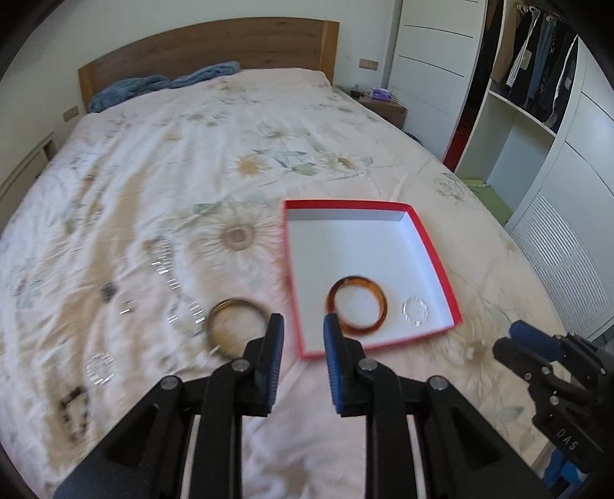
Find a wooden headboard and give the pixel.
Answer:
(215, 46)

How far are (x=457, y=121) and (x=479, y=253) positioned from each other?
1.235 m

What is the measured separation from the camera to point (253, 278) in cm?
29.3

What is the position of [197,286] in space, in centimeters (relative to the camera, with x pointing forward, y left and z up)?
(27.4, 13.4, -3.5)

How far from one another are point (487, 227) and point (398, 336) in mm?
332

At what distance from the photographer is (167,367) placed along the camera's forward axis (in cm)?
21.5

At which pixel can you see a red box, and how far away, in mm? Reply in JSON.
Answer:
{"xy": [430, 251], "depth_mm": 306}

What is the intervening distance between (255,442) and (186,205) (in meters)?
0.369

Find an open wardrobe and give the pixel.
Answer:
[537, 96]

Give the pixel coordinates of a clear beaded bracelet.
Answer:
(415, 313)

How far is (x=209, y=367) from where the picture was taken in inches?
8.76

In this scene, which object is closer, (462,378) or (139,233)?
(462,378)

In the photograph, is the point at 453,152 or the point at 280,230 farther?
the point at 453,152

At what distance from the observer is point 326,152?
1.669 ft

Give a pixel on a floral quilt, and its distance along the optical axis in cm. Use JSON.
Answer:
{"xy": [192, 173], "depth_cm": 43.1}

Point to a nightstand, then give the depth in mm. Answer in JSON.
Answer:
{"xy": [383, 106], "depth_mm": 1341}

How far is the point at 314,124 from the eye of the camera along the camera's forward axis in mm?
638

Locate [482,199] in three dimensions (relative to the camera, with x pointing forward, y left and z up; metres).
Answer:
(1.194, -1.184, 0.392)

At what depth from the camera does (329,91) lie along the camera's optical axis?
0.996 metres

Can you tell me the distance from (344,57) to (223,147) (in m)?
1.571

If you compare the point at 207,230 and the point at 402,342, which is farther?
the point at 207,230

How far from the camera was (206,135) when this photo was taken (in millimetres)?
554

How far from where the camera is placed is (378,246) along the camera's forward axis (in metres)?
0.338
